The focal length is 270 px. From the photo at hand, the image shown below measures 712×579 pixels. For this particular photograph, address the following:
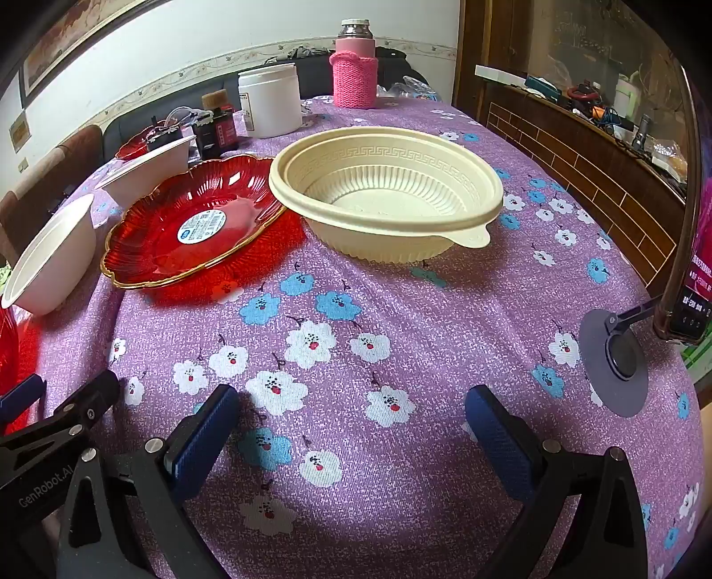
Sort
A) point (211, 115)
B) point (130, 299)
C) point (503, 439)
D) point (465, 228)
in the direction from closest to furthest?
point (503, 439), point (465, 228), point (130, 299), point (211, 115)

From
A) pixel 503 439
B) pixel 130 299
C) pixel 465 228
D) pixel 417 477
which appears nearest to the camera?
pixel 503 439

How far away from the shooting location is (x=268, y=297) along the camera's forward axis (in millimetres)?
147

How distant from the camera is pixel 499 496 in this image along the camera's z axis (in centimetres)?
8.2

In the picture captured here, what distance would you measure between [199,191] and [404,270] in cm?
20.1

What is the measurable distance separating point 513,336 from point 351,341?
88mm

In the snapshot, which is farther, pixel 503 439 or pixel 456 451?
pixel 456 451

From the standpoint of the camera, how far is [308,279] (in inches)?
6.09

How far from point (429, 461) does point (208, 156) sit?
15.18 inches

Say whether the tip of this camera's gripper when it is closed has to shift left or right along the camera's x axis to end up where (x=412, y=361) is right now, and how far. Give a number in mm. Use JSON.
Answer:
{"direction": "right", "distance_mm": 27}

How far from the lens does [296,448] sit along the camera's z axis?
3.94 inches

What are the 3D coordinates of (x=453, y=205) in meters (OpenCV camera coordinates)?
(0.076, -0.076, 0.185)

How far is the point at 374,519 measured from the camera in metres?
0.082

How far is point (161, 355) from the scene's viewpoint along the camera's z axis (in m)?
0.125

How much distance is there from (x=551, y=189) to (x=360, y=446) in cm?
30.2

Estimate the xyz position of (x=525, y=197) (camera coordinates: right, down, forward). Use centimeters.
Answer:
(17.2, -10.9, 21.4)

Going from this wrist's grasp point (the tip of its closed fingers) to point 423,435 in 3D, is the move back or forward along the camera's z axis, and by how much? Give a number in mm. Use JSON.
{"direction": "back", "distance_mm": 27}

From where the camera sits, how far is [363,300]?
0.145 m

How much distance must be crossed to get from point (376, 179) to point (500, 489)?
0.751ft

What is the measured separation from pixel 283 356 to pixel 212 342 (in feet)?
0.135

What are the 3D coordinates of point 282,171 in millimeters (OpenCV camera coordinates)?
(-43, -85, 152)

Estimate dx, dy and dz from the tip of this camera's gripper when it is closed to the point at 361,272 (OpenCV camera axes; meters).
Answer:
(0.004, -0.056, 0.027)

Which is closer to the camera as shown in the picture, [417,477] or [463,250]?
[417,477]

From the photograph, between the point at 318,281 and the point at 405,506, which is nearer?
the point at 405,506

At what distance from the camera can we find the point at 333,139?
0.613 feet

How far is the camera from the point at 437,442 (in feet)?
0.329

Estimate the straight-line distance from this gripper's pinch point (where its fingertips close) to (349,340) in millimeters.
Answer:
21
